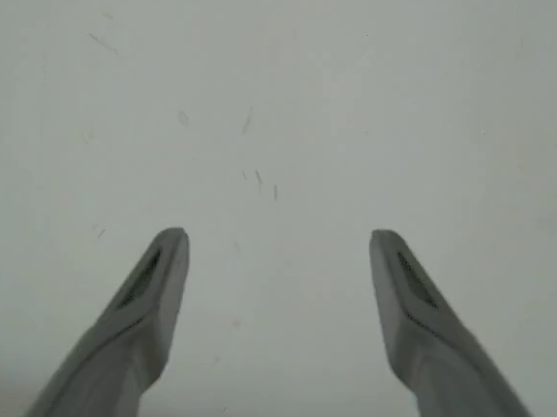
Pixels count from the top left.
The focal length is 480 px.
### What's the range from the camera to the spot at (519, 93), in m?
approx. 0.416 m

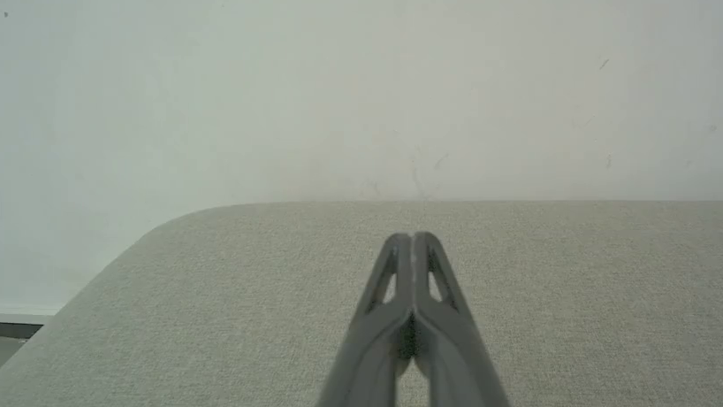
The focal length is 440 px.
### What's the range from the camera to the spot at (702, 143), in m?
approx. 0.506 m

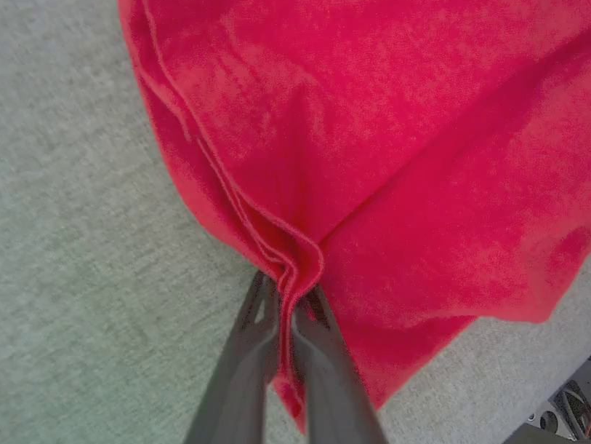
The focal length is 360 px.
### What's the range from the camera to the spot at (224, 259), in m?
approx. 0.117 m

